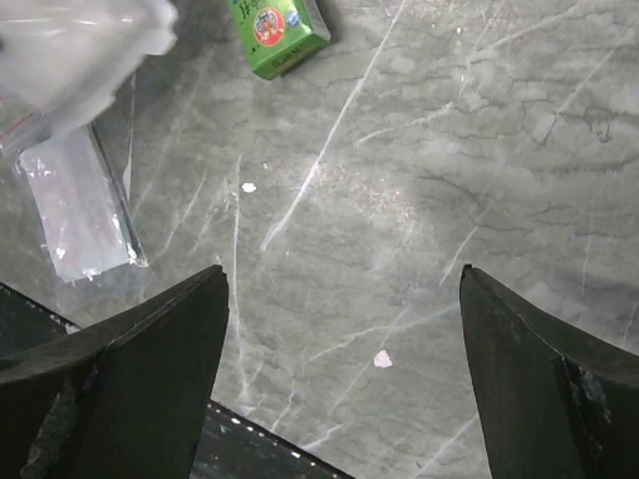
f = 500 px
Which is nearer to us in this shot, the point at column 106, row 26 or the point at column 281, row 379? point at column 106, row 26
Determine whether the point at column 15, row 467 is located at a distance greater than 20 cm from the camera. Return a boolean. False
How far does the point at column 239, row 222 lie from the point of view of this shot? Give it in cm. 25.9
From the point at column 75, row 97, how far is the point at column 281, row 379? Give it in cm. 17.5
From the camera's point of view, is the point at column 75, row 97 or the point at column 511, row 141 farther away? point at column 75, row 97
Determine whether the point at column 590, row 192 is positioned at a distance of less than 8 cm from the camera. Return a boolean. False
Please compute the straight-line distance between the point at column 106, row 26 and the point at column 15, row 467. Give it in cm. 19.6
